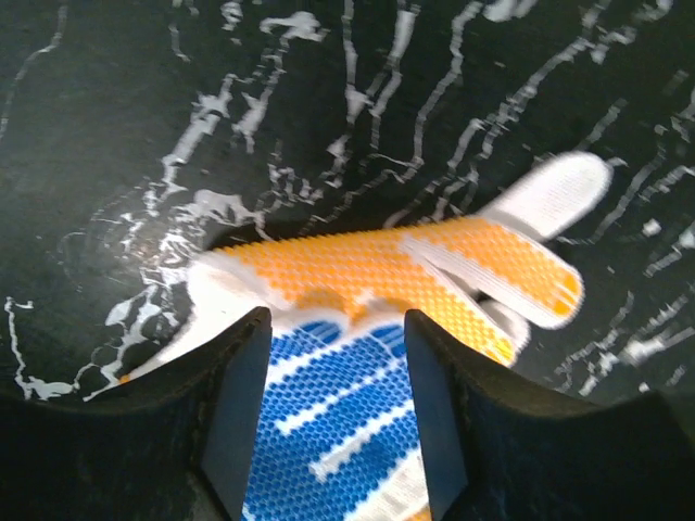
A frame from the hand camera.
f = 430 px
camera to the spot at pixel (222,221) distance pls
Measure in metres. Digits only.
0.18
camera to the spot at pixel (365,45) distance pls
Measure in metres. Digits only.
0.17
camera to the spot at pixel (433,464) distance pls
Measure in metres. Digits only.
0.09
